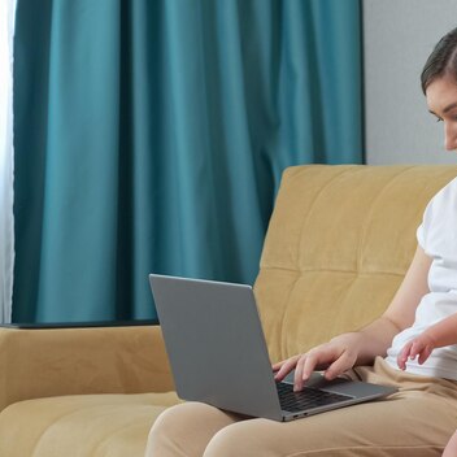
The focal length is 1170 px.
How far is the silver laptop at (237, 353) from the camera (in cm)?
174.4
